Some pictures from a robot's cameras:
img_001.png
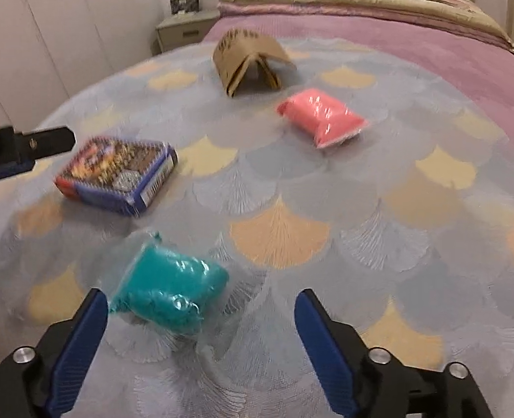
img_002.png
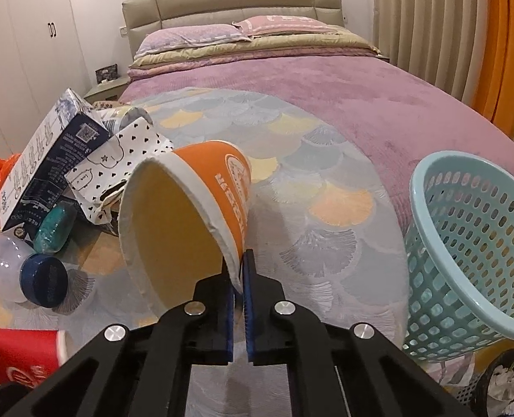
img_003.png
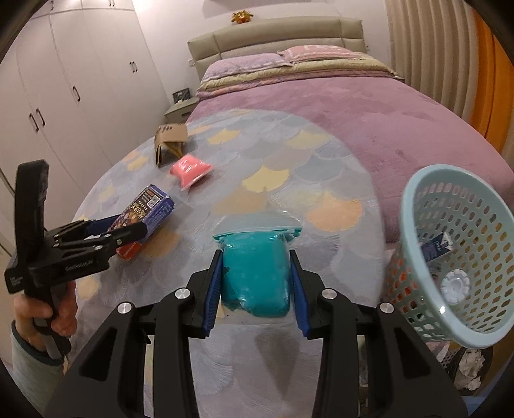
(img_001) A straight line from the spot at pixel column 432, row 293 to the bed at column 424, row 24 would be 1626 mm long.
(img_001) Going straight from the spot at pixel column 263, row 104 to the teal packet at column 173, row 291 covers 199 mm.
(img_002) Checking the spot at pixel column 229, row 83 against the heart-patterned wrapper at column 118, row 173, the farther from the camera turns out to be the spot at pixel column 229, row 83.
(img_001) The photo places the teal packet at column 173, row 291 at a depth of 133 mm.
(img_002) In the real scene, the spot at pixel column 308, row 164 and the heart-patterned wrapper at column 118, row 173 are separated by 165 mm, point to point.
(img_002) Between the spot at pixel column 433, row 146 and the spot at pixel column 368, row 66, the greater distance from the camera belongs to the spot at pixel column 368, row 66.
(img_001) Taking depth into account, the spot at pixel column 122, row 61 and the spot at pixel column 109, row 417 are 1894 mm apart.
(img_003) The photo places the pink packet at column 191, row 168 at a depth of 249 mm.
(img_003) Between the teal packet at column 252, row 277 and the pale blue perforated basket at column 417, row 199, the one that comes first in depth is the teal packet.
